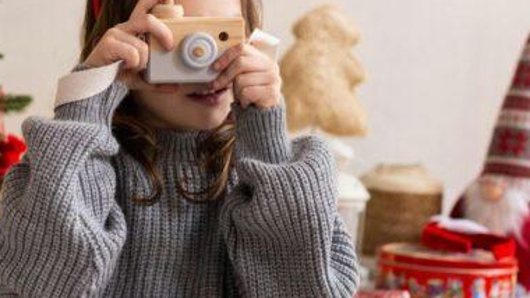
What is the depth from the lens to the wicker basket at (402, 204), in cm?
225.0
